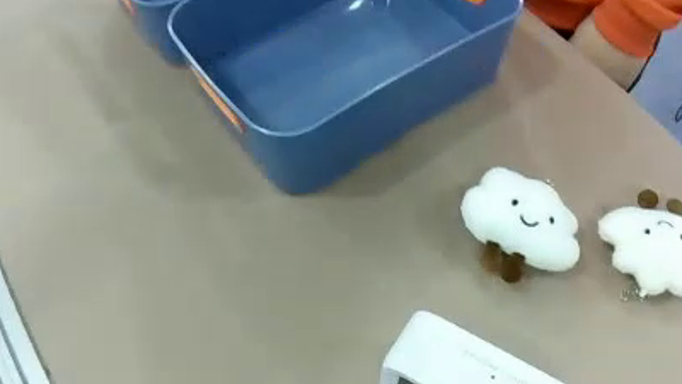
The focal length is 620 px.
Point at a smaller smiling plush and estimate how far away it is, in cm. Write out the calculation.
Position in the image: (514, 214)
Endpoints: (494, 169), (545, 270)
Apparent size = √((545 - 494)² + (270 - 169)²) = 113 px
Real size ≈ 9.0 cm
Depth = focal length × real size / apparent size = 620 × 9.0 / 113 = 49.4 cm
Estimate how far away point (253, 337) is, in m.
0.48
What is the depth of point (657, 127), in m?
0.56
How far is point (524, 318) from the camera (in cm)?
47.9
